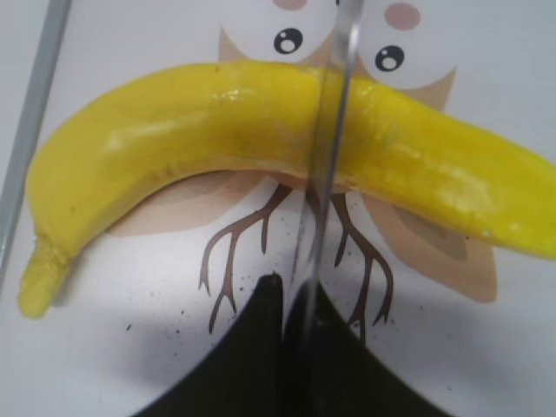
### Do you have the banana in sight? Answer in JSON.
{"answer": true}

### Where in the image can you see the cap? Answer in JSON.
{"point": null}

